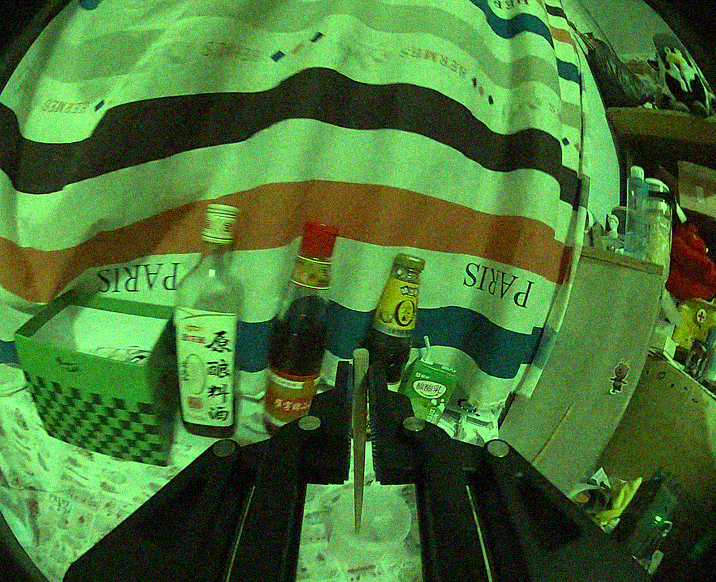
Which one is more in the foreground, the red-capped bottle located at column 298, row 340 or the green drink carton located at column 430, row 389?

The red-capped bottle is closer to the camera.

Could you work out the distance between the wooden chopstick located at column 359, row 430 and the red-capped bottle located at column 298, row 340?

Estimated: 170mm.

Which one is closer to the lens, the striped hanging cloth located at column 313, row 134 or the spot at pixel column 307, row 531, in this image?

That would be the striped hanging cloth located at column 313, row 134.

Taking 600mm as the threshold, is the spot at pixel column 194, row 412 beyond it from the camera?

Nope

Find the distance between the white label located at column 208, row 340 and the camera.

Roughly 230mm.

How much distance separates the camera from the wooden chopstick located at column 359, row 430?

The camera is 119mm from the wooden chopstick located at column 359, row 430.

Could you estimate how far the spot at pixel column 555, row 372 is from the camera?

I'd say 348mm.

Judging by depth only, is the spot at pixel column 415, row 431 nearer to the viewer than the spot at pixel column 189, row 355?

Yep

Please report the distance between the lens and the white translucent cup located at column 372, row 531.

The white translucent cup located at column 372, row 531 sits about 236mm away.

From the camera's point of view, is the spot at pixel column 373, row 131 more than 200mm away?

Yep

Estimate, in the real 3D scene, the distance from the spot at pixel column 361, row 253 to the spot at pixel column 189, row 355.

Straight line: 208mm.

